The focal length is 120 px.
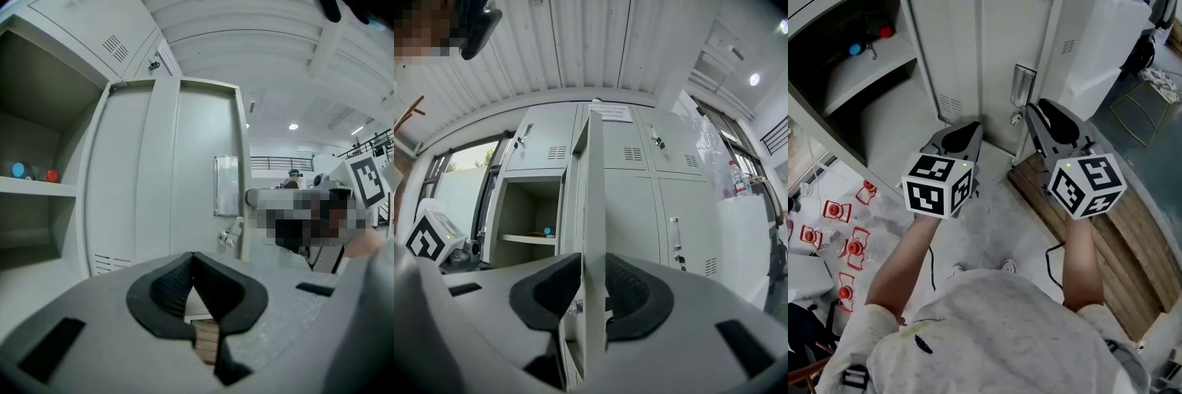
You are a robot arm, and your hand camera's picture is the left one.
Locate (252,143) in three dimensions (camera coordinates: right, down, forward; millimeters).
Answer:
(2949, -2793, 5517)

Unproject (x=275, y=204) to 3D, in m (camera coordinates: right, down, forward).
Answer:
(0.089, 0.008, 0.119)

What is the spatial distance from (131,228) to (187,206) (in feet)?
0.288

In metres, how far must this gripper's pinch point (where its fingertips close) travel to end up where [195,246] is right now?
0.044

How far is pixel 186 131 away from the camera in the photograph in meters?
0.163

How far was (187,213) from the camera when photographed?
0.516 ft

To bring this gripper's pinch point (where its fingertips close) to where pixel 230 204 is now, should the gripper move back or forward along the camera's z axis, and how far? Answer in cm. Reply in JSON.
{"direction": "forward", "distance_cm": 5.3}

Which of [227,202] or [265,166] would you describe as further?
[265,166]

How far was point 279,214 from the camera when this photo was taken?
0.125 m

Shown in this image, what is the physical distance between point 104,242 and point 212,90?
32.1 cm

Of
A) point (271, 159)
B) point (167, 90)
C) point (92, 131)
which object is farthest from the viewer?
point (271, 159)

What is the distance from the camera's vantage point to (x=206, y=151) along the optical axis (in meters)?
0.164

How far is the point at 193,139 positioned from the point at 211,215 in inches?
4.48

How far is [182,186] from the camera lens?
15.8 cm

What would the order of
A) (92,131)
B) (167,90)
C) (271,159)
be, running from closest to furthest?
(92,131), (167,90), (271,159)

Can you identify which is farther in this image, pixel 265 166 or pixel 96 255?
pixel 265 166

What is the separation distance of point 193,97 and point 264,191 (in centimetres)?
19.3

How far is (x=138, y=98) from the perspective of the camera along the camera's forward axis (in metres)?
0.156

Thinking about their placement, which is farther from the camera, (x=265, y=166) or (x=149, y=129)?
(x=265, y=166)

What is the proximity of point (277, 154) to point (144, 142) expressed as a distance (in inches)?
274.15

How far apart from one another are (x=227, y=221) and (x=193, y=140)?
128 mm

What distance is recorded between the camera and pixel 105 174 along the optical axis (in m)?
0.146

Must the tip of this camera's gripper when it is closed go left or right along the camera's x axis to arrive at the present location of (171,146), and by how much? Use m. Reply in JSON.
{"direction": "left", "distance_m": 0.035}

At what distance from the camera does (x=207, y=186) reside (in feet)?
0.533

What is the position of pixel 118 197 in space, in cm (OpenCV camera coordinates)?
(-11.2, 0.1, 14.7)

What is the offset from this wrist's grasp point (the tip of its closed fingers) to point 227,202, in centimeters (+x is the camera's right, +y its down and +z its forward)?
(4.2, -4.5, 5.3)

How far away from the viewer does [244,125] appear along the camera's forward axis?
0.165 meters
